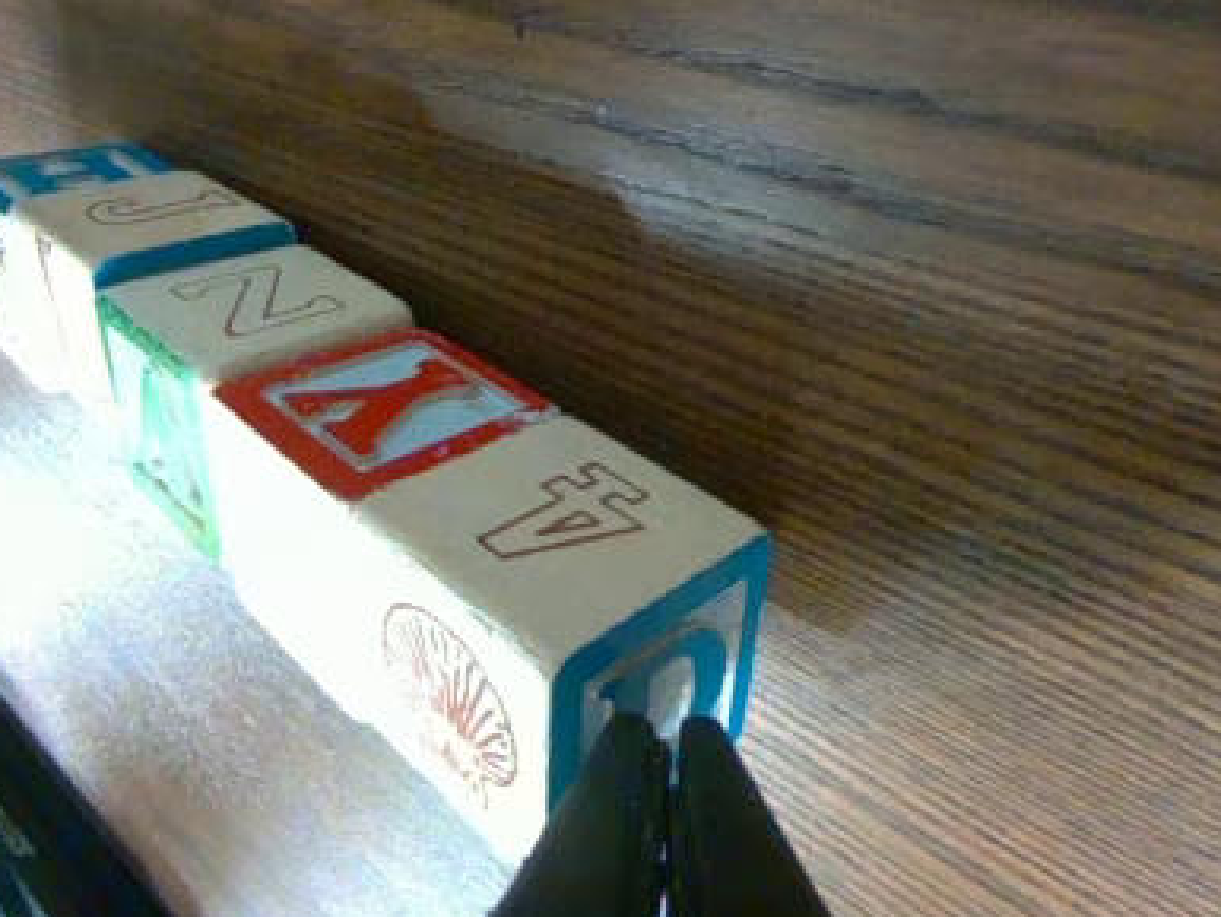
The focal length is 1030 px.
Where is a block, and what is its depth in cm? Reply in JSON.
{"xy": [217, 322], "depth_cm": 12.7}
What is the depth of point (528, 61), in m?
0.117
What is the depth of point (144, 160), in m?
0.173
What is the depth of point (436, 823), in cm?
19.7
